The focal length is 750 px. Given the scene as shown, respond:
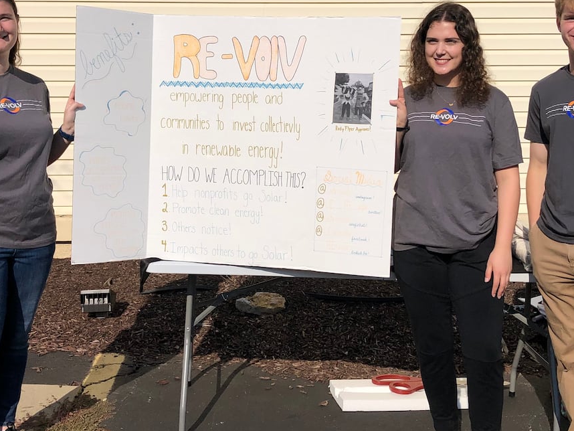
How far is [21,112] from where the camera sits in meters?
3.11

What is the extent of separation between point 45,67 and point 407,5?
333 centimetres

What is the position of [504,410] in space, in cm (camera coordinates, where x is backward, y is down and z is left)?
(-427, 108, -121)

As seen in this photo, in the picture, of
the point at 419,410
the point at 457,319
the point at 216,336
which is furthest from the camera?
the point at 216,336

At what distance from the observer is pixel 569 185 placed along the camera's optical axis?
121 inches

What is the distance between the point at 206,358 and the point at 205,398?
0.60 m

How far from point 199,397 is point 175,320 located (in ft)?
4.10

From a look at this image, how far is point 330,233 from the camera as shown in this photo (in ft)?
11.4

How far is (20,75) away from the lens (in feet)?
10.5

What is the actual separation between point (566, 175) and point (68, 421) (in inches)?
109

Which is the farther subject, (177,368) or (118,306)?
(118,306)

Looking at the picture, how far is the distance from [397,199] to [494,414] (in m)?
1.02

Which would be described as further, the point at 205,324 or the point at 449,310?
the point at 205,324

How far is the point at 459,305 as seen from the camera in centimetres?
323

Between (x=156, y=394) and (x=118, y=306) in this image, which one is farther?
(x=118, y=306)

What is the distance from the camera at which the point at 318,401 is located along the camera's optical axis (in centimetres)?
436

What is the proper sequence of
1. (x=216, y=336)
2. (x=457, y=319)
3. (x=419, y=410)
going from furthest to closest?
(x=216, y=336)
(x=419, y=410)
(x=457, y=319)

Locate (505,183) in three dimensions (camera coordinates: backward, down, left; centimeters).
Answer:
(-314, -14, -91)

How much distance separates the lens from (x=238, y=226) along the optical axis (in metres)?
3.62

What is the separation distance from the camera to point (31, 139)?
3.13 metres

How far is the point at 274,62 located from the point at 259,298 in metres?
2.70

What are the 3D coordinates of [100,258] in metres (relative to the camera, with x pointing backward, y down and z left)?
(-3.51, 0.20, 0.87)

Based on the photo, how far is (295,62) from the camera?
344 centimetres
